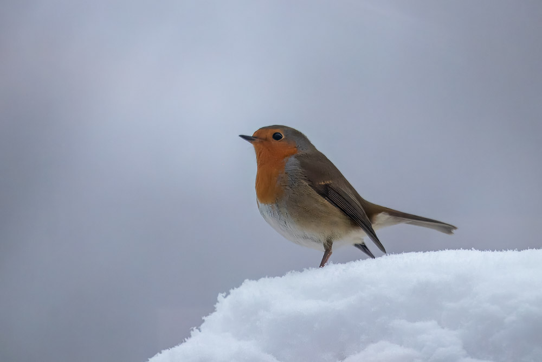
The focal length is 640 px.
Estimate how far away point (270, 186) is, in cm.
35.5
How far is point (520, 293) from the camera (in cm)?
24.9
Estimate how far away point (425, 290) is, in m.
0.266
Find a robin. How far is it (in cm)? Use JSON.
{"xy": [317, 197], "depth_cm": 35.5}
